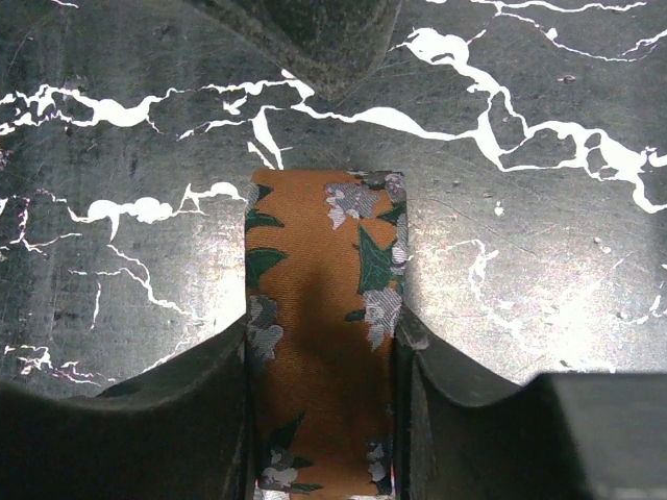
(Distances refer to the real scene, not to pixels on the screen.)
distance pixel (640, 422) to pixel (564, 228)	13.3 cm.
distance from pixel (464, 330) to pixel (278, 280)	7.3 cm.
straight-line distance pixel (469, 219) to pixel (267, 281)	7.5 cm.
